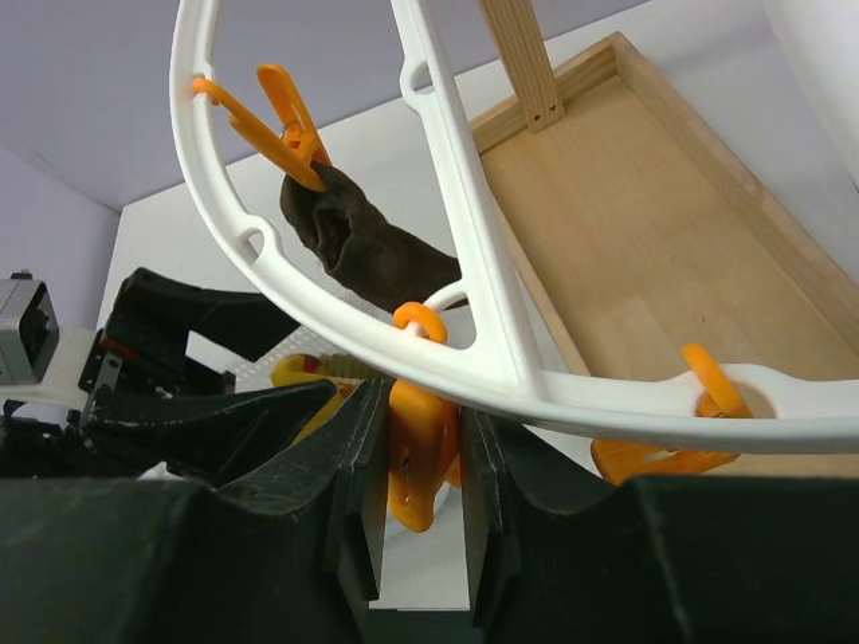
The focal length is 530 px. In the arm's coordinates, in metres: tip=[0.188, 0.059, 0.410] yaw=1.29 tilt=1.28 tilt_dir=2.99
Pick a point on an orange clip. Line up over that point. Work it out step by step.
Orange clip: pixel (290, 153)
Going straight down, the gripper lands at: (416, 386)
Gap right in the picture ≈ -0.052 m
Gap up in the picture ≈ 0.096 m
Picture right, in the arm's axes = (cos(yaw), sin(yaw)) = (cos(1.29), sin(1.29)) = (0.277, 0.961)
Picture up, in the arm's axes = (-sin(yaw), cos(yaw)) = (-0.961, 0.277)
Move = gap right × picture right + gap up × picture up = -0.052 × (0.277, 0.961) + 0.096 × (-0.961, 0.277) = (-0.107, -0.023) m
New position = tip + move = (0.188, 0.059) + (-0.107, -0.023) = (0.081, 0.036) m
Distance to move = √((-0.107)² + (-0.023)²) = 0.109 m
Lined up before moving (within 0.02 m)? 0.109 ≥ 0.02, so no
